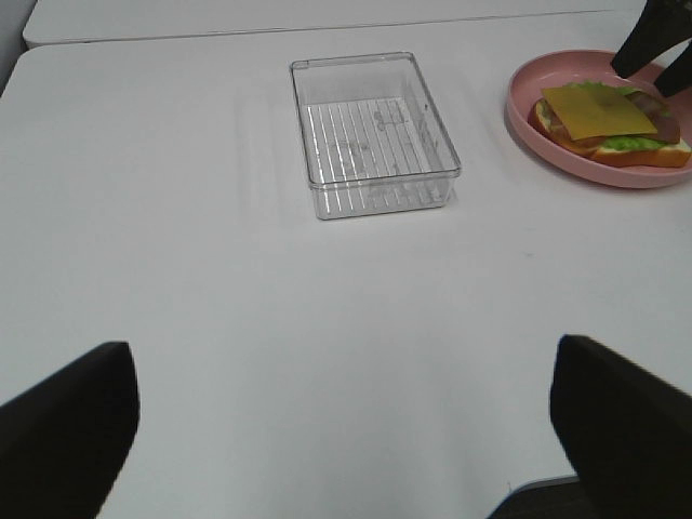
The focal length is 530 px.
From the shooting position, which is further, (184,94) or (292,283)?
(184,94)

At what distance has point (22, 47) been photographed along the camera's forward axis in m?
0.681

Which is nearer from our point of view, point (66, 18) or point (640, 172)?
point (640, 172)

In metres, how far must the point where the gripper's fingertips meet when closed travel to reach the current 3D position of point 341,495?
0.246

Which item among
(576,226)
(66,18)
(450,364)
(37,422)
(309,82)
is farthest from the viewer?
(66,18)

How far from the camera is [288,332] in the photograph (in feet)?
1.330

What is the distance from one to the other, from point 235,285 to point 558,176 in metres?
0.325

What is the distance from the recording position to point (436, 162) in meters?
0.517

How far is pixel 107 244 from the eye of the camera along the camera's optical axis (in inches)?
18.06

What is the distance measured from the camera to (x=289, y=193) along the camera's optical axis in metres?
0.503

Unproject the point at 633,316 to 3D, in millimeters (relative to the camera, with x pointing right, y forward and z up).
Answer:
(225, 419, -63)

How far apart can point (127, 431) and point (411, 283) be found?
1.106 feet

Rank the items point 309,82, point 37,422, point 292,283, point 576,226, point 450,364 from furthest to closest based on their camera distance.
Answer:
point 309,82
point 576,226
point 292,283
point 450,364
point 37,422

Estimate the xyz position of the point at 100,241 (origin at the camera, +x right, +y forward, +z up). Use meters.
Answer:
(-0.209, 0.461, -0.005)

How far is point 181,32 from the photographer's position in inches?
27.02

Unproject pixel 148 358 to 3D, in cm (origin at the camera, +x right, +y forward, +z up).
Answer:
(-14.2, 39.0, -8.9)

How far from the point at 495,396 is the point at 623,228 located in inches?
8.35

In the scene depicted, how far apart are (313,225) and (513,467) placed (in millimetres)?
247

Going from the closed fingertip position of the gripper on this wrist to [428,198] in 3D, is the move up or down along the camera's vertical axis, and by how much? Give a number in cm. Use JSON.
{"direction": "up", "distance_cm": 6.6}

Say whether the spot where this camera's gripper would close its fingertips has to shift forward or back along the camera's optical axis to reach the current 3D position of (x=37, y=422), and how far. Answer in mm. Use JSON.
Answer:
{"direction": "back", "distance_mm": 37}

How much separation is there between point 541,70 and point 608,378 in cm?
57.8

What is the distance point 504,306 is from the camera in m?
0.423

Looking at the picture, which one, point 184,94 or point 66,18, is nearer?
point 184,94

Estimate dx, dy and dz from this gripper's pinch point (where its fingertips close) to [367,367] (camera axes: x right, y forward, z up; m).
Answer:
(0.017, 0.267, -0.064)

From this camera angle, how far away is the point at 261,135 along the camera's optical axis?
55.7 cm

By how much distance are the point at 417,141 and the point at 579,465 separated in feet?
1.536

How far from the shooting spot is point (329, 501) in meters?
0.328
